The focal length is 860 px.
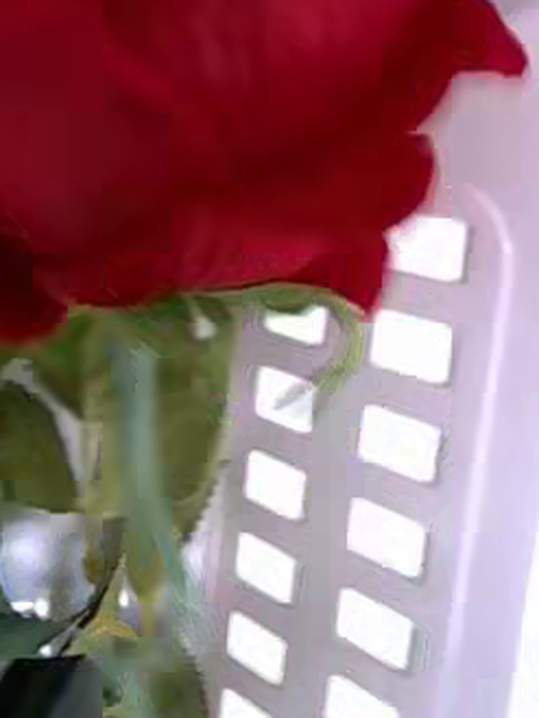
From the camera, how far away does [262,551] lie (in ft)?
0.825

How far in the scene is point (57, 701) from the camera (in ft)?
0.347

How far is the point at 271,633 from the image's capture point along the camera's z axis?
0.833 ft

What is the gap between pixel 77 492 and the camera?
7.23 inches

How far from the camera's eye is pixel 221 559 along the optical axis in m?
0.263

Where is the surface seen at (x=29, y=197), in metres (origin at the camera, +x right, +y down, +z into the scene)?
(-0.026, -0.017, 0.092)

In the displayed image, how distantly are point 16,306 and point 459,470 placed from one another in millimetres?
127

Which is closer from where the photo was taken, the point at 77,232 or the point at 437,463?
the point at 77,232

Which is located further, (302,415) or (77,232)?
(302,415)

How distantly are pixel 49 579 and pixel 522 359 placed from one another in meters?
0.130

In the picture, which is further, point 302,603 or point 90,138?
point 302,603

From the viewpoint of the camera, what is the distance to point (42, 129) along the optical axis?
0.088m

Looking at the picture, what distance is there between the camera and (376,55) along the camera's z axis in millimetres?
97

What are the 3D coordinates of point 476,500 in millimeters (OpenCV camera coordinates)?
(48, 33, 200)

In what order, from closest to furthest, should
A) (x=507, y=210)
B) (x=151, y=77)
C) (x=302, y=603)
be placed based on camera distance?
(x=151, y=77) → (x=507, y=210) → (x=302, y=603)

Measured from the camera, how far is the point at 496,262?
18.7cm

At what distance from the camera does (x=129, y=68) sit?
0.272 ft

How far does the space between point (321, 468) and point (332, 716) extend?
68 mm

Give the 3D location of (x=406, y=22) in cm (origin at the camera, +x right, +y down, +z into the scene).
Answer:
(1.7, -4.1, 10.0)

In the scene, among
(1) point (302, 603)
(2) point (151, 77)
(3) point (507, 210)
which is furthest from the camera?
(1) point (302, 603)

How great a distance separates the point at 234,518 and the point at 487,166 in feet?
0.420

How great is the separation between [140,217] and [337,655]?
0.579 ft

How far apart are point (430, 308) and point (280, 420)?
59 millimetres
